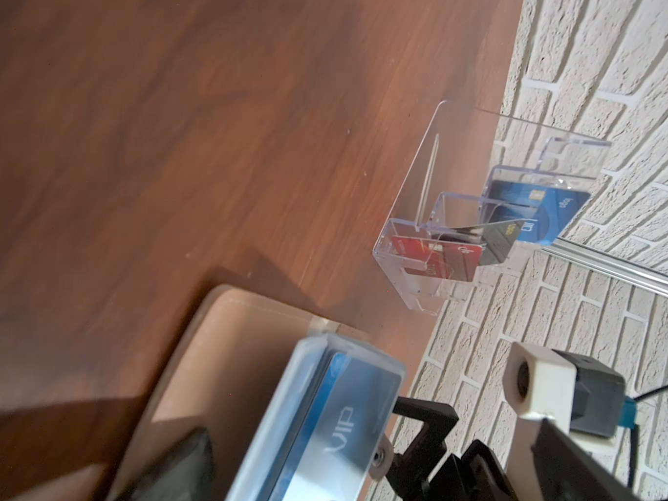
(1) If the arm is centered on the red VIP card at (453, 260) and needs to be centered on the blue credit card at (557, 203), does it move right or left in the camera view?
Solution: Right.
(2) Should a stitched panorama frame go on the right or left edge to reveal more space on the side of the gripper opposite the blue credit card at (557, 203)?
Solution: Left.
(3) After a vertical cut through the gripper's center, which piece, right or left, should I keep to get rid of the red VIP card at (453, 260)?
Solution: Left.
